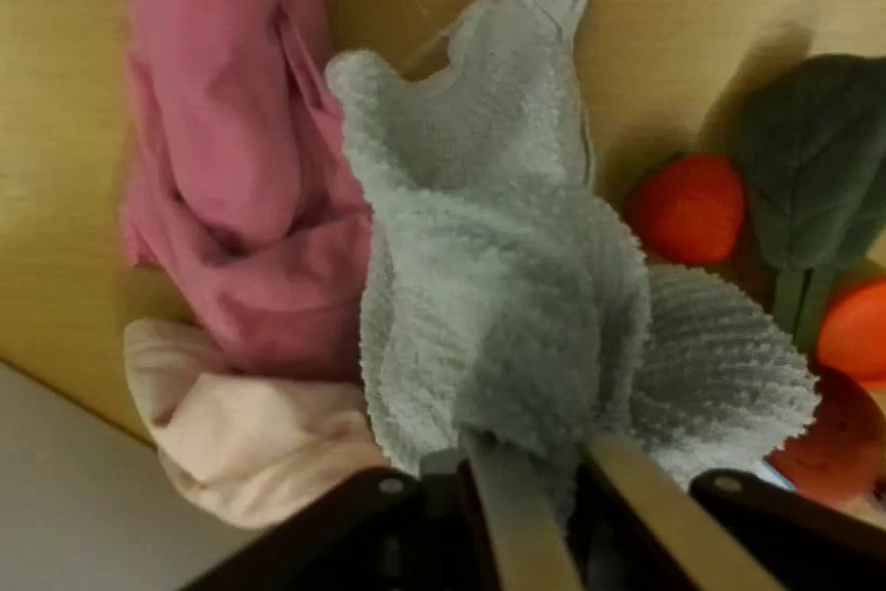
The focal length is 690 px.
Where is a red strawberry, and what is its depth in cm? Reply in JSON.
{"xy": [689, 209], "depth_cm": 27.5}
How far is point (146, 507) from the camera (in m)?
0.386
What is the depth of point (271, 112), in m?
0.269
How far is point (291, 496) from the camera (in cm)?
31.6
